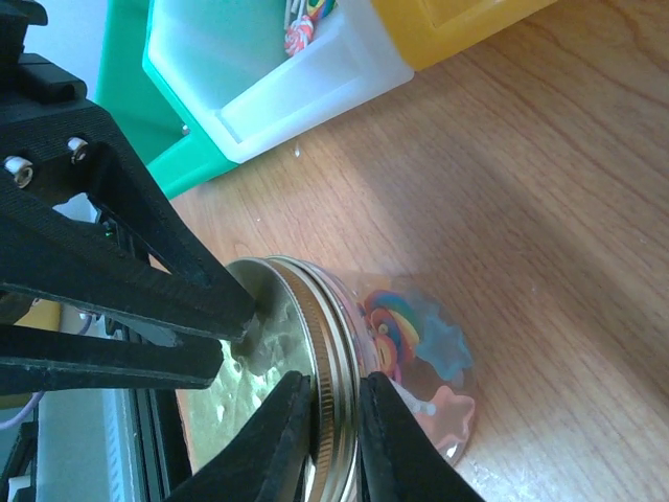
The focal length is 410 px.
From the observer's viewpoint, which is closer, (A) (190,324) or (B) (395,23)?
(A) (190,324)

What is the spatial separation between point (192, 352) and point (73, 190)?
0.056 m

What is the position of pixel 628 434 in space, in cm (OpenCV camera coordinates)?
(7.7, 4.8, 10.6)

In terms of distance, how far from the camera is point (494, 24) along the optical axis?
0.119 m

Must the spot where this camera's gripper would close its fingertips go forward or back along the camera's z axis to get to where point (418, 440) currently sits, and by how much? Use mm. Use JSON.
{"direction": "back", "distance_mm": 32}

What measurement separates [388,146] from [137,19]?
25.3cm

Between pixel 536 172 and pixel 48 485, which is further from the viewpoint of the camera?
pixel 48 485

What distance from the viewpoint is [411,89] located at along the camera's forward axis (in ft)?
0.584

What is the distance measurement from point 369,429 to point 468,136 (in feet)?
0.394

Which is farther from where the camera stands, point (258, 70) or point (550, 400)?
point (258, 70)

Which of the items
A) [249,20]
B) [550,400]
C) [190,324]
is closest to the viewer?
[190,324]

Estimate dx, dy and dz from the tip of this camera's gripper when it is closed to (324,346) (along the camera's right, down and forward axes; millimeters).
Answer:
(-4, -11, 3)

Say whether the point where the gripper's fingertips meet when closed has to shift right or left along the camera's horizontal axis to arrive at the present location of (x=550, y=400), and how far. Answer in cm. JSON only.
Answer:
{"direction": "right", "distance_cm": 6.3}

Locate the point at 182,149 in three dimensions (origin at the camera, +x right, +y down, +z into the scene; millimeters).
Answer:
(-92, -61, 247)

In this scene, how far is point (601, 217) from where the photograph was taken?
118mm

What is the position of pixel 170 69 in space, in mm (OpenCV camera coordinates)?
(-81, -90, 201)

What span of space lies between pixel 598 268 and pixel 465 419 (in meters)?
0.065

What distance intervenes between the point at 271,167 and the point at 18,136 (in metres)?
0.166

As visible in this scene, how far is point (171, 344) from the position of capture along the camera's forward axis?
121 millimetres

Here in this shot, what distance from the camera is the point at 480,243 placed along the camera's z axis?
14.5 cm

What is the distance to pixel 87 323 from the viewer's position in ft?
1.700

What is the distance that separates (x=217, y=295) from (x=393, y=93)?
127 mm

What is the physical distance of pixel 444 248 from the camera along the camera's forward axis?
155 mm

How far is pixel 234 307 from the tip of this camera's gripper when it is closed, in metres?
0.037

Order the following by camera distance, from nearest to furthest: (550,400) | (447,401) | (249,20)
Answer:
(550,400), (447,401), (249,20)

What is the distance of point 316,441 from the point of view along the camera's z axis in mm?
91

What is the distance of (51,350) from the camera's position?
0.099 metres
